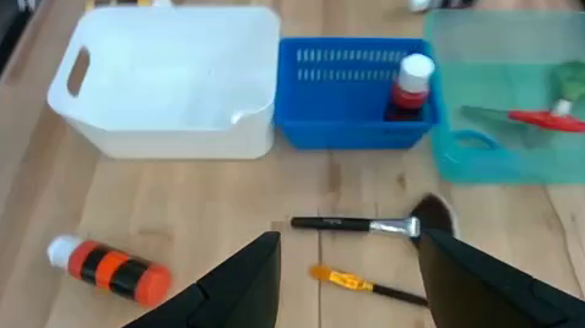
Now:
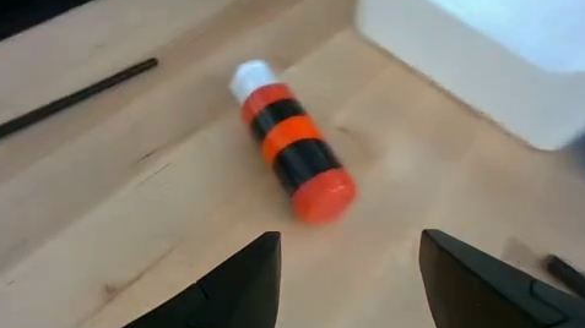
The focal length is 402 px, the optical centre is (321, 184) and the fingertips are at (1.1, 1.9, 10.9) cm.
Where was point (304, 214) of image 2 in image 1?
[149, 304]
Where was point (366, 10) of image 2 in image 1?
[102, 148]
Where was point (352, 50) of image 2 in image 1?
[113, 173]
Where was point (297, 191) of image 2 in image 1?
[135, 295]
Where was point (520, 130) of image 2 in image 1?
[242, 156]
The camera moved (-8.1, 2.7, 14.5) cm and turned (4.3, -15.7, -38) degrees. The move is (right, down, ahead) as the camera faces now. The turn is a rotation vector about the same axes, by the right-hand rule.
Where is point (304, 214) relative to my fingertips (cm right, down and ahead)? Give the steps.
Same point in image 1: (149, 304)
Lens distortion: small
With the camera's turn undone = (149, 304) rotated by (-4.3, 15.7, 38) degrees = (217, 234)
Disparity in x = 217 - 304 = -87 px
Pixels from centre = 217 - 321 = -104 px
Depth = (focal length × move right - pixels from centre × move ahead) / disparity = (402 × (-8.1) - (-104) × 14.5) / (-87) = (-3256.2 - (-1508)) / (-87) = -1748.2 / (-87) = 20.1 cm
Right of the camera = (x - centre x) × depth / focal length = (304 - 321) × 20.1 / 402 = -0.9 cm
Down from the camera = (y - centre y) × depth / focal length = (214 - 184) × 20.1 / 402 = 1.5 cm
From the fingertips = (right, down, depth) - fingertips = (-0.9, 1.5, 20.1) - (1.1, 1.9, 10.9) = (-2.0, -0.4, 9.2) cm
Between the fingers? no
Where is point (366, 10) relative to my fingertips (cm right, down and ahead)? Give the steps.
Same point in image 1: (102, 148)
Lens distortion: small
With the camera's turn undone = (102, 148) rotated by (-4.3, 15.7, 38) degrees = (275, 97)
Disparity in x = 275 - 366 = -91 px
Pixels from centre = 275 - 321 = -46 px
Depth = (focal length × move right - pixels from centre × move ahead) / disparity = (402 × (-8.1) - (-46) × 14.5) / (-91) = (-3256.2 - (-667)) / (-91) = -2589.2 / (-91) = 28.5 cm
Right of the camera ≈ 3.2 cm
Down from the camera ≈ -12.5 cm
From the fingertips = (right, down, depth) - fingertips = (3.2, -12.5, 28.5) - (1.1, 1.9, 10.9) = (2.1, -14.4, 17.6) cm
Between the fingers? no
